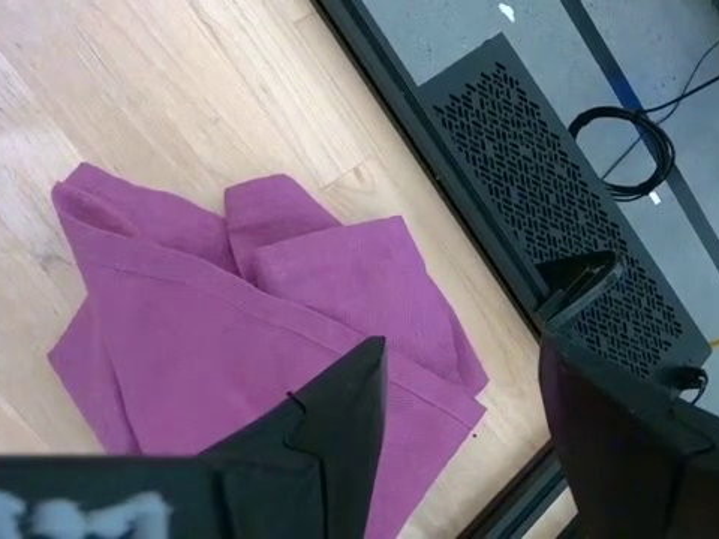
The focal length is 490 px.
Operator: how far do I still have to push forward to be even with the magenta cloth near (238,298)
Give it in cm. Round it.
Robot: 12 cm ahead.
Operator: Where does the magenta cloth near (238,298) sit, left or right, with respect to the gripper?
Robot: Left, that's it.
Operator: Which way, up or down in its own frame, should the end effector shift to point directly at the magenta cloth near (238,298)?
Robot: Shift down.
